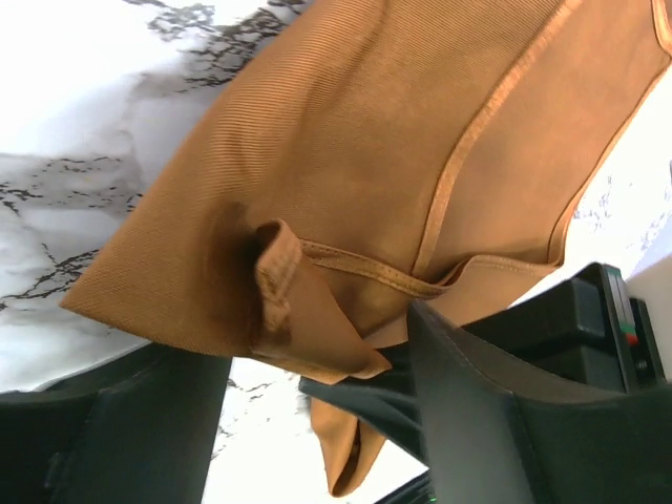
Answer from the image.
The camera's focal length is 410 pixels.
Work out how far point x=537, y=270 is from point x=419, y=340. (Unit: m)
0.181 meters

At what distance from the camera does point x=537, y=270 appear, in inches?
10.8 inches

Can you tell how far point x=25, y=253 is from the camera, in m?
0.101 meters

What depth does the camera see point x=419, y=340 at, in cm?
12.9 centimeters

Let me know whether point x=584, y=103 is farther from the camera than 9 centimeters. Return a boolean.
true

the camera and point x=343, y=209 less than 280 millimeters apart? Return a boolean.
true

